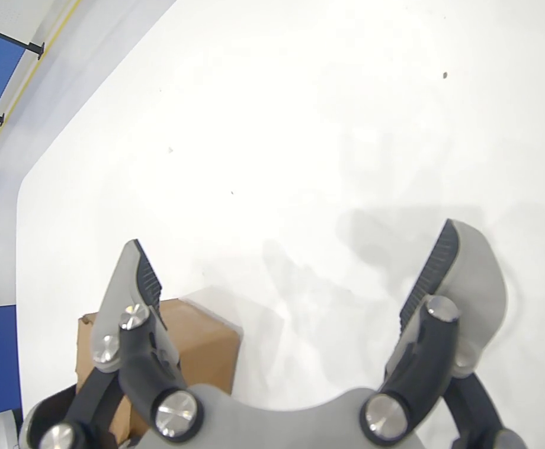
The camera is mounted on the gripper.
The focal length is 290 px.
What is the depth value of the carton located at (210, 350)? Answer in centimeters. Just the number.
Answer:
19.8
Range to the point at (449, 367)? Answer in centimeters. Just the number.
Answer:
6.6
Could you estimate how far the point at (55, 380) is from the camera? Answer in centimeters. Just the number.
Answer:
41.7
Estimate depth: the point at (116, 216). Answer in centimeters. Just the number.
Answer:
35.4
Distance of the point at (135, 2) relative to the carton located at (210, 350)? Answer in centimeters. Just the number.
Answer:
246.9
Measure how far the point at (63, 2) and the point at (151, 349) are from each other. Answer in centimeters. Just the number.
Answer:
385.1
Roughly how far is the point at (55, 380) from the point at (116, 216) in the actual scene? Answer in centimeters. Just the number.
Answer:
28.9
